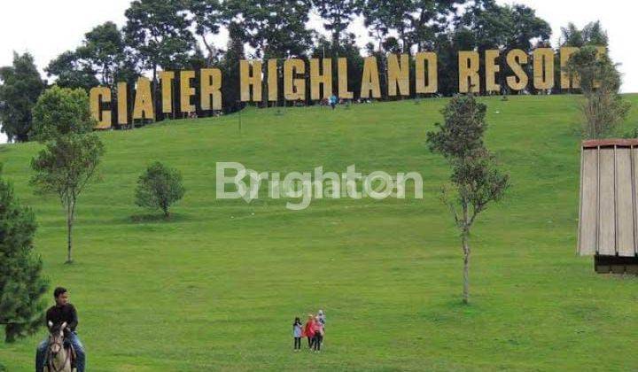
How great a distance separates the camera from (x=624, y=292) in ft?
166

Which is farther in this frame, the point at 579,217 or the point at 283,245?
the point at 283,245

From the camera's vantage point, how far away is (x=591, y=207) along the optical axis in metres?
15.4

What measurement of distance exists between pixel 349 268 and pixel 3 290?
107ft

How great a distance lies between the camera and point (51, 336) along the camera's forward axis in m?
21.8

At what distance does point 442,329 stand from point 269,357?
929cm

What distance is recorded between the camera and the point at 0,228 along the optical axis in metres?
30.9

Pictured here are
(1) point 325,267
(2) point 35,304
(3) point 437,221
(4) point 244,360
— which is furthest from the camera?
(3) point 437,221

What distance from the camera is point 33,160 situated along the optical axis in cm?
6506

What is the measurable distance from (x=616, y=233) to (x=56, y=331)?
12.1 metres

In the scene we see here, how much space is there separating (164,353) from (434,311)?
13858 millimetres

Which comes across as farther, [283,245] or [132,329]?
[283,245]

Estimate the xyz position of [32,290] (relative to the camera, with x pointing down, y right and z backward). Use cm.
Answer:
(315, -859, -3117)

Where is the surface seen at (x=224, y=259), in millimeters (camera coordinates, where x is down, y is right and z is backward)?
(4544, -5796, -63875)

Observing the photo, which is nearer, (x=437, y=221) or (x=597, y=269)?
(x=597, y=269)

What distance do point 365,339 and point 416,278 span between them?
543 inches

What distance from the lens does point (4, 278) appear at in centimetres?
3047

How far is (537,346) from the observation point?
4188cm

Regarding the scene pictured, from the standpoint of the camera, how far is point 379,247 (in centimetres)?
6844

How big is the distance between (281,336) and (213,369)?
329 inches

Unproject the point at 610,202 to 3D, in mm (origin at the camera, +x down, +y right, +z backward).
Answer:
(241, 4288, -15320)

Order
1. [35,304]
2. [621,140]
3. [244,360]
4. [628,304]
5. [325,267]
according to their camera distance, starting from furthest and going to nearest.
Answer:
[325,267] → [628,304] → [244,360] → [35,304] → [621,140]

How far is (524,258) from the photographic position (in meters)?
61.9
